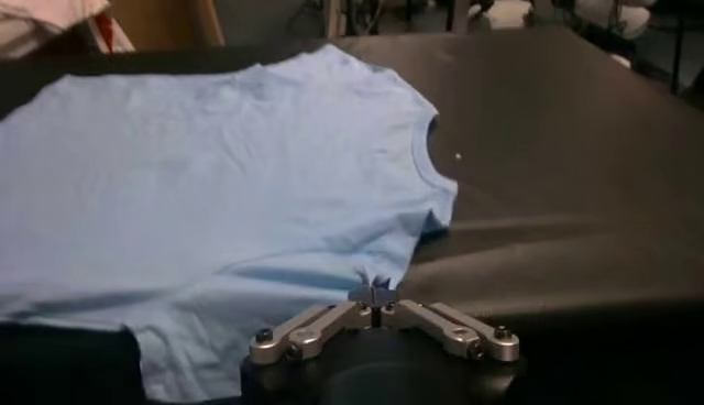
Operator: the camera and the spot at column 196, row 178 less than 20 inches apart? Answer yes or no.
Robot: yes
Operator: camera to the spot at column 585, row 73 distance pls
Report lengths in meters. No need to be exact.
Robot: It's roughly 0.53 meters from the lens.
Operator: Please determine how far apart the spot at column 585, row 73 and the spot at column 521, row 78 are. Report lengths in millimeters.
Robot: Roughly 97 millimeters.
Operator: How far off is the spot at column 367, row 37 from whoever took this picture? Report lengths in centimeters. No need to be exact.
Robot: The spot at column 367, row 37 sits about 66 centimeters away.
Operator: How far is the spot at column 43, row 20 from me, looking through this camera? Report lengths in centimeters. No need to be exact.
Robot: Roughly 89 centimeters from the viewpoint.
